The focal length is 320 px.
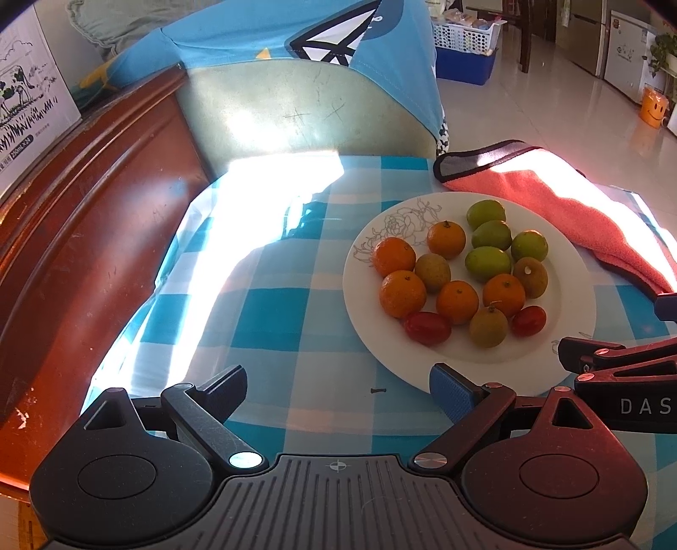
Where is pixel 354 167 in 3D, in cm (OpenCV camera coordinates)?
(1.7, -14.7, 35.0)

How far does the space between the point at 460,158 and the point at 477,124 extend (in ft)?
3.19

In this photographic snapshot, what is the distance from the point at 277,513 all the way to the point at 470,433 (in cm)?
5.0

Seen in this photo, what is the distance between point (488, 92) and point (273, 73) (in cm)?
149.2

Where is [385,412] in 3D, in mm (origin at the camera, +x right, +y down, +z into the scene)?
(29, 75, 188)

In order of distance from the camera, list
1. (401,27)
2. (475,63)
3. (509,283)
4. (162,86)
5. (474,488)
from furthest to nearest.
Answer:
(475,63) > (162,86) > (401,27) > (509,283) > (474,488)

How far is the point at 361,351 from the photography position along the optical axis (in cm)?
21.5

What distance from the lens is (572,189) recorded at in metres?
0.25

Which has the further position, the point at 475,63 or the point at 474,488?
the point at 475,63

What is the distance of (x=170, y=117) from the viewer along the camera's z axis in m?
0.30

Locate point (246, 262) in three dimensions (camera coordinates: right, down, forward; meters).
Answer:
(-0.088, -0.028, 0.288)

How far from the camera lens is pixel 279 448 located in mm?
183

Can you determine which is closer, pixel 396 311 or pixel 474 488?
pixel 474 488

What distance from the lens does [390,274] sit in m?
0.21

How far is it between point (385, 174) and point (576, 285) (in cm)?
23.3

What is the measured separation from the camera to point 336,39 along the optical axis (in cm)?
24.8

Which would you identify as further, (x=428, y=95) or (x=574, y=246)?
(x=428, y=95)

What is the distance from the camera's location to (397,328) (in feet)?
0.69

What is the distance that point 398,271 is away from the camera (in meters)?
0.21

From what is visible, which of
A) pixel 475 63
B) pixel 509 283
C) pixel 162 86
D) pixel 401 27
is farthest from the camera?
pixel 475 63

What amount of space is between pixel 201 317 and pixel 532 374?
261 millimetres

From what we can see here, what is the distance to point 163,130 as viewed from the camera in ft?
0.95

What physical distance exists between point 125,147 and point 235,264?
172 mm
